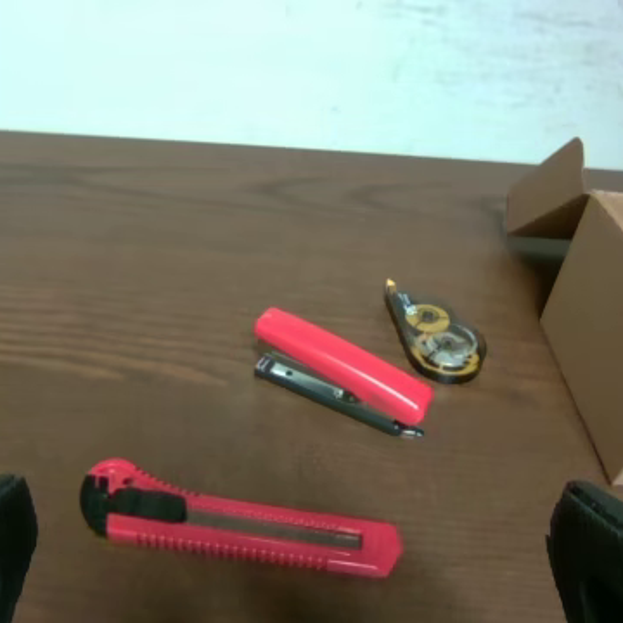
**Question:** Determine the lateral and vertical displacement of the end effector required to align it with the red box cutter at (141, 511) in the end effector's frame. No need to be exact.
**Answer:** Left by 6 centimetres and down by 11 centimetres

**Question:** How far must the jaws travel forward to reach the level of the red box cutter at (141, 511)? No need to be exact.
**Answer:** Roughly 11 centimetres

